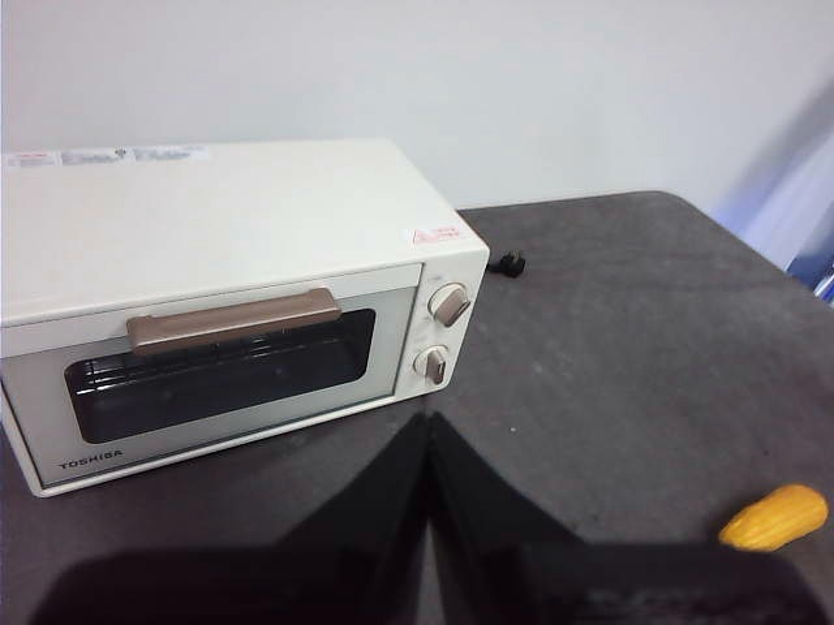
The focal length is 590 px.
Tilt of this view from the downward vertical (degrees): 50
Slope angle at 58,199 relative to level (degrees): 1
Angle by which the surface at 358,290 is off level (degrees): 84
